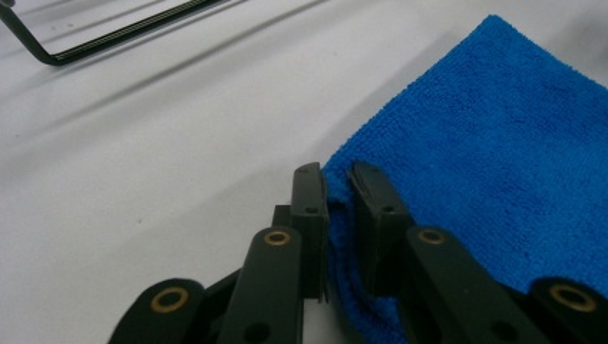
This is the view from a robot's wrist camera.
is the surface at x=592, y=218 closer than 6 in to the camera
1. No 2. Yes
Answer: 2
Is the surface at x=33, y=154 nearer the camera than the surface at x=416, y=328 is?
1. Yes 2. No
Answer: 2
Checking: how far is the surface at x=238, y=32 from my camera right now?
1. 3.7 in 2. 8.6 in 3. 5.7 in 4. 13.0 in
Answer: 3
From the camera, how far is the surface at x=501, y=56?
1. 5.2 in 2. 8.4 in
Answer: 1
How far is the surface at x=125, y=70 from me, looking through this camera?
1. 2.9 in 2. 1.0 in 3. 4.9 in 4. 1.7 in
Answer: 3
For this image, determine the depth of the surface at x=81, y=320.
1. 6.3 in 2. 3.5 in 3. 20.4 in 4. 11.3 in
Answer: 2
